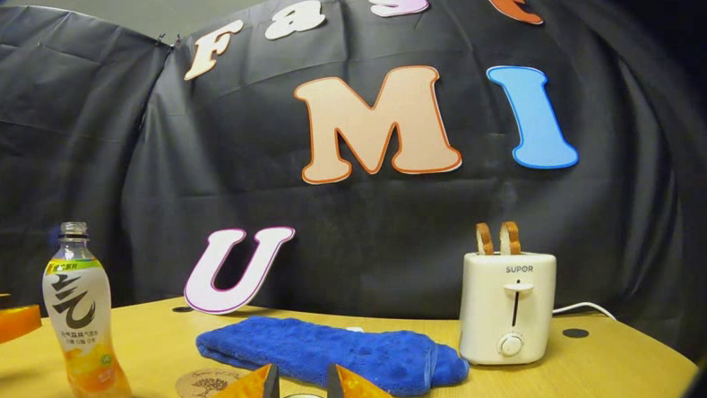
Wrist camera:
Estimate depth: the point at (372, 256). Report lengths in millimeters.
711
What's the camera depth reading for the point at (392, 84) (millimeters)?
711
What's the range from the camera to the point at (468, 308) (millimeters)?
371
